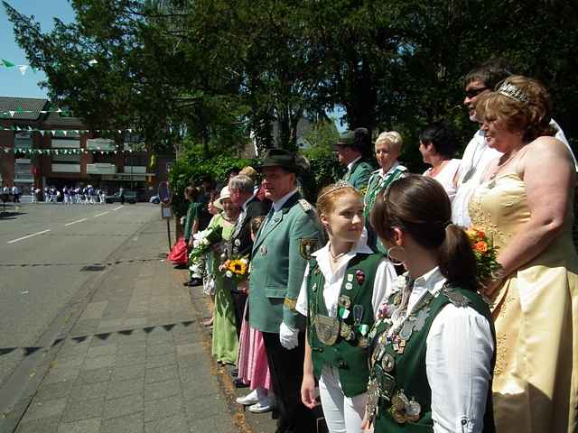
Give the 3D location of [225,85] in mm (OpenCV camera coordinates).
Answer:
(-1606, -3314, 11898)

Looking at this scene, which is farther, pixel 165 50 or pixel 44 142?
pixel 44 142

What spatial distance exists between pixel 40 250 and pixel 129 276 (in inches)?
226

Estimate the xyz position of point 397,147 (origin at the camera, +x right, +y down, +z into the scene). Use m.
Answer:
(0.88, -0.56, 3.82)

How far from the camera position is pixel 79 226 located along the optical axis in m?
23.0

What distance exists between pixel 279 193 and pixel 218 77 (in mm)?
9108

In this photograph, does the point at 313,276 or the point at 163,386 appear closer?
the point at 313,276

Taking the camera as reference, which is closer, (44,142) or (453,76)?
(453,76)

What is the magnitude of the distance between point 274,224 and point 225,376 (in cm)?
204

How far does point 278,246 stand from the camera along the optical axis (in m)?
3.01

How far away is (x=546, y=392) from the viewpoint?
189cm

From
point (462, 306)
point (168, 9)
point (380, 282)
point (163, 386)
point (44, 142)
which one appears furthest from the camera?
point (44, 142)

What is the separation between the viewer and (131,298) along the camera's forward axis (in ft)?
26.3

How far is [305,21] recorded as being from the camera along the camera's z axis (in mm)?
8102

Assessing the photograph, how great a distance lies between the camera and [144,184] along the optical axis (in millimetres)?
68625

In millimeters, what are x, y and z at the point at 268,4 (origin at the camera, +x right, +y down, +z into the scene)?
(-353, -3695, 8195)

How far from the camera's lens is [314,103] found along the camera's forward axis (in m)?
10.3

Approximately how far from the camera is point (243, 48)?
8.76 metres

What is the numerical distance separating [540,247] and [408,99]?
9443 millimetres

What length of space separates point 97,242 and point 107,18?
26.6 ft

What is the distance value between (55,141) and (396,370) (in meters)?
69.4

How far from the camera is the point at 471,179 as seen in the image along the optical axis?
261 centimetres

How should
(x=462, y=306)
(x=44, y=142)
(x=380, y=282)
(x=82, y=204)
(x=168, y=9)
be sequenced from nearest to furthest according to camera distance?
(x=462, y=306) → (x=380, y=282) → (x=168, y=9) → (x=82, y=204) → (x=44, y=142)
